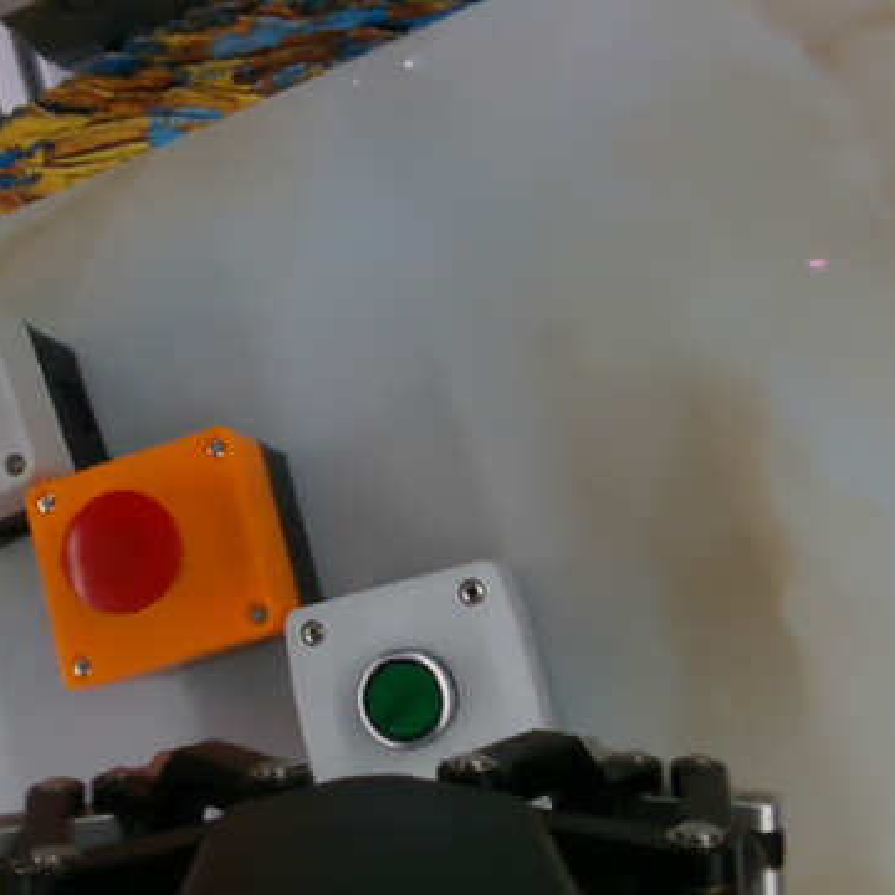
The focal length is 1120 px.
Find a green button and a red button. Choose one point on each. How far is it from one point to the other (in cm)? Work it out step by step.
Green button: at (403, 694), depth ~ 33.7 cm
Red button: at (120, 538), depth ~ 36.4 cm
Offset across the image ~ 10.2 cm
Depth offset = 36.4 - 33.7 = 2.7 cm
Distance = sqrt(offset across the image**2 + depth offset**2) = sqrt(10.2**2 + 2.7**2) = 10.6 cm
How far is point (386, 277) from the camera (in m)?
0.445
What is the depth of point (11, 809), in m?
0.454
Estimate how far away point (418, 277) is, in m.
0.442
